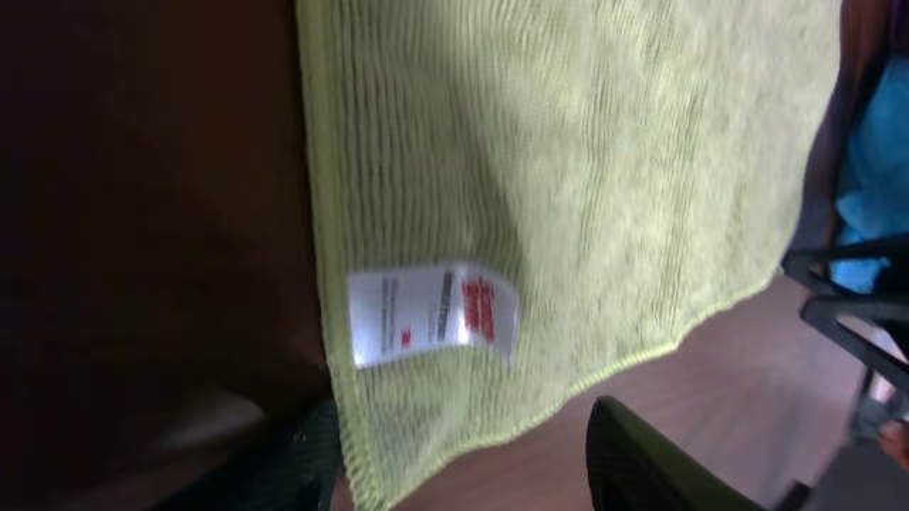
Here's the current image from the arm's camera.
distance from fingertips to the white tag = 25 millimetres
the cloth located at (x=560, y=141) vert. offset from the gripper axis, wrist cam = up by 46 millimetres
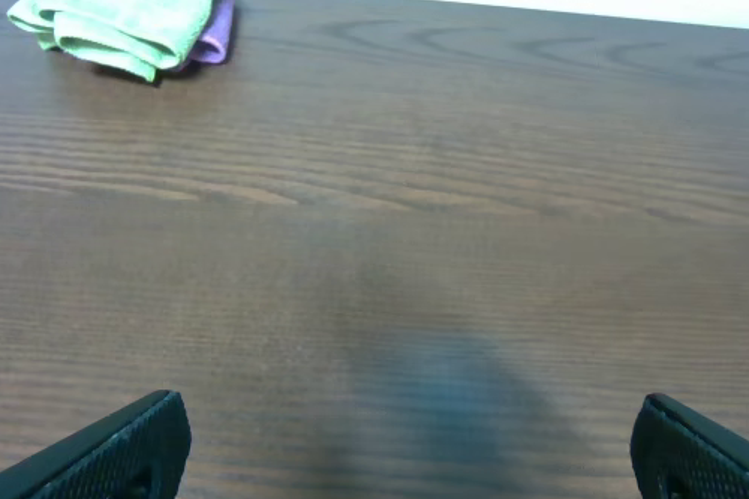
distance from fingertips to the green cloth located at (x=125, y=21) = 388 millimetres
